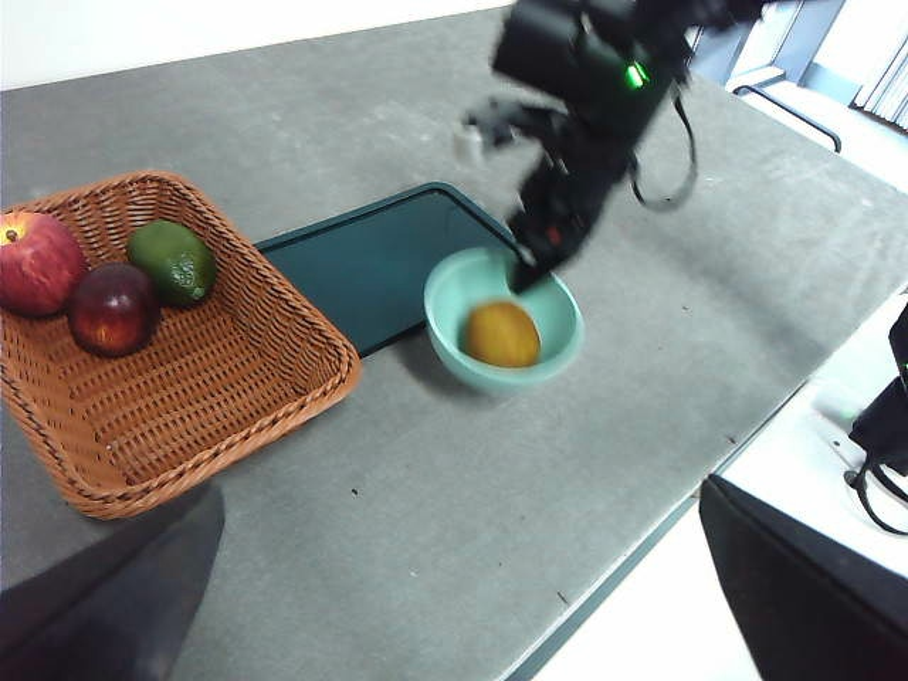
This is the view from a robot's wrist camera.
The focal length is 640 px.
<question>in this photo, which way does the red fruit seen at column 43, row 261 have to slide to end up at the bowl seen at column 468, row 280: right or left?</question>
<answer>Right</answer>
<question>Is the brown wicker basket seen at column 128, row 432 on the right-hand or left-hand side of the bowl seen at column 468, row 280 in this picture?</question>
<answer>Left</answer>
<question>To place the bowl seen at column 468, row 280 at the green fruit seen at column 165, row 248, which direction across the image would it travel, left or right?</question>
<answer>Left</answer>
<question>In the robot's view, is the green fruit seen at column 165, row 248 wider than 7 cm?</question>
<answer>No</answer>
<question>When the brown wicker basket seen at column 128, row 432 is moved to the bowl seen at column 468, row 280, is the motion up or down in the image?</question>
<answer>Up</answer>
